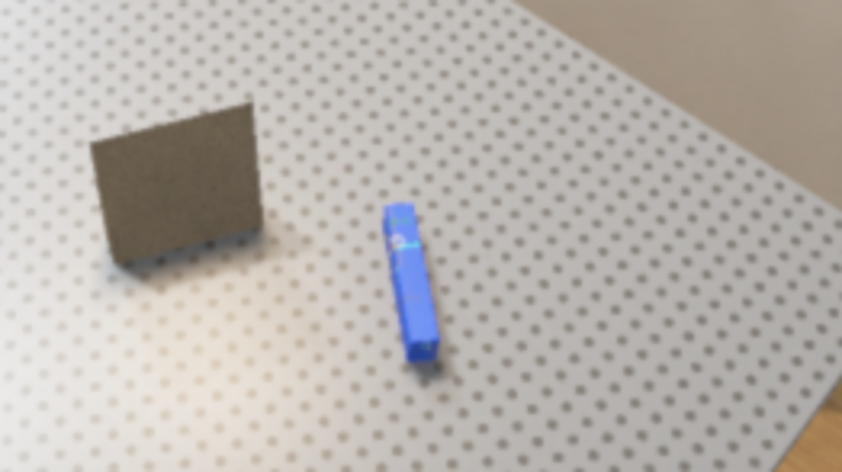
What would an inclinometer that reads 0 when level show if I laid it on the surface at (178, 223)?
Around 78 degrees
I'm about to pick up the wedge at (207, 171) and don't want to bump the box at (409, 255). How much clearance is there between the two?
Around 6 cm
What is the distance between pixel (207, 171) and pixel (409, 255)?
Around 11 cm
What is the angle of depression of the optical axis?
Around 59 degrees
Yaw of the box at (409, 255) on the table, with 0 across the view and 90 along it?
Around 80 degrees
